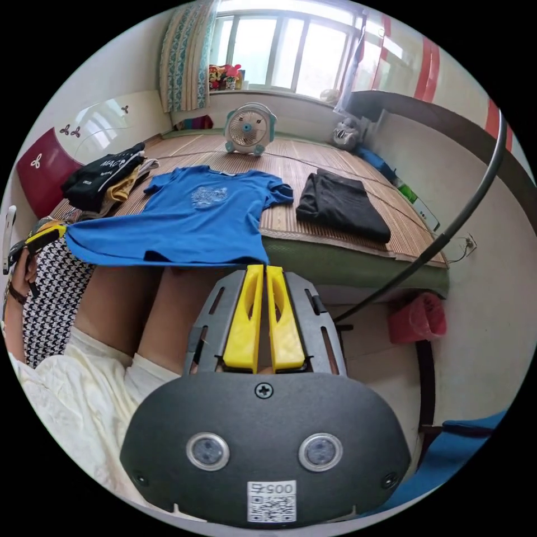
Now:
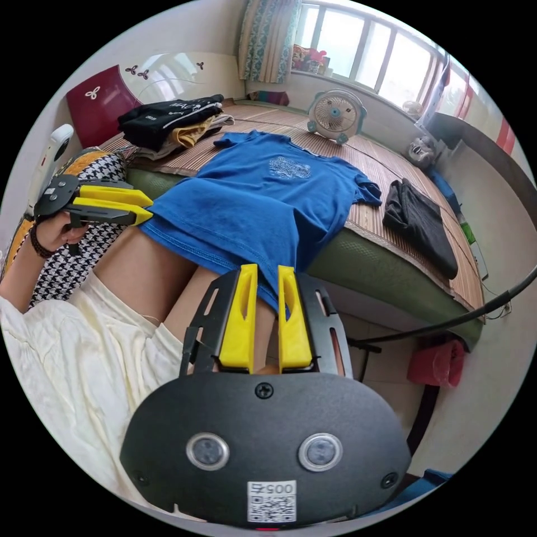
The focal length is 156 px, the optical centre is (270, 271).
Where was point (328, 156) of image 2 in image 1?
[244, 172]
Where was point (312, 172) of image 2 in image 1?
[229, 192]
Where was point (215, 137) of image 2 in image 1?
[145, 183]
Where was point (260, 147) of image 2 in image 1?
[183, 183]
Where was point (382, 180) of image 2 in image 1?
[298, 177]
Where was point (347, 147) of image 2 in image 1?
[265, 155]
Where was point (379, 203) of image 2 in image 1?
[291, 200]
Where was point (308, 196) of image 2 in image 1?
[225, 216]
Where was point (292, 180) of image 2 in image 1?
[211, 206]
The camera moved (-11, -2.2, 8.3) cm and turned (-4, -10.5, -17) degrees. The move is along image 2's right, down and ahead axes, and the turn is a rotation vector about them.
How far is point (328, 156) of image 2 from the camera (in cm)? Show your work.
Match in image 1: (244, 172)
Lens distortion: too large to triangulate
Depth: about 56.6 cm
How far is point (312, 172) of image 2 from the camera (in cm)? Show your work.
Match in image 1: (229, 192)
Lens distortion: too large to triangulate
Depth: about 46.5 cm
